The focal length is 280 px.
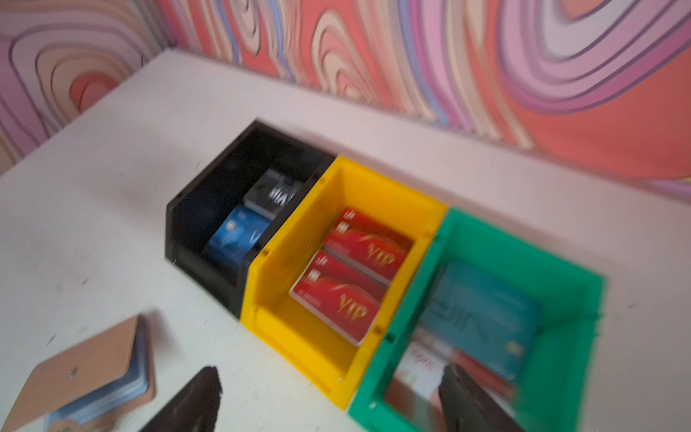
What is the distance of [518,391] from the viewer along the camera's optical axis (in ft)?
0.776

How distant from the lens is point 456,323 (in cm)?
25.8

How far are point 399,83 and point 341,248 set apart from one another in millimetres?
279

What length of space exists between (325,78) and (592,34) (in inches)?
14.11

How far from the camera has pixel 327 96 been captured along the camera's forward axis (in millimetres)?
483

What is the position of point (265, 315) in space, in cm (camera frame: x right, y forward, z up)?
(-7.3, 24.9, -8.4)

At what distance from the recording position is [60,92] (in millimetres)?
520

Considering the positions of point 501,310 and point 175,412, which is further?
point 501,310

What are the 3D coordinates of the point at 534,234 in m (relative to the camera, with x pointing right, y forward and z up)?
(0.211, 0.327, -0.020)

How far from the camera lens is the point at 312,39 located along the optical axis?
46.6 centimetres

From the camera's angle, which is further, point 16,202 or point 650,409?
point 16,202

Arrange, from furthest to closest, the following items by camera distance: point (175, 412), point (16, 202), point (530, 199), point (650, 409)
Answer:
point (16, 202) → point (530, 199) → point (650, 409) → point (175, 412)

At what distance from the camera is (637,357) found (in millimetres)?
261

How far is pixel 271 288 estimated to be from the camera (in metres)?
0.266

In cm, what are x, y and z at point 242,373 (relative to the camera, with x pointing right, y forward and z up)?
(-10.1, 26.8, -14.4)

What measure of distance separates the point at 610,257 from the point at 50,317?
626 millimetres

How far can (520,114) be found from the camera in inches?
15.49

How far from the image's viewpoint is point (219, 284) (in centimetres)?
27.5

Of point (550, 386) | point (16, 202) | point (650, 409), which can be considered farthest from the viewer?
point (16, 202)

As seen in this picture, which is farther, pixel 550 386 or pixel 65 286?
pixel 65 286

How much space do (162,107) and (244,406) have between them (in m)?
0.493

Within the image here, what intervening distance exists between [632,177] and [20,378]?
2.453 feet

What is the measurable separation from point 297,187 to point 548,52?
0.323 m
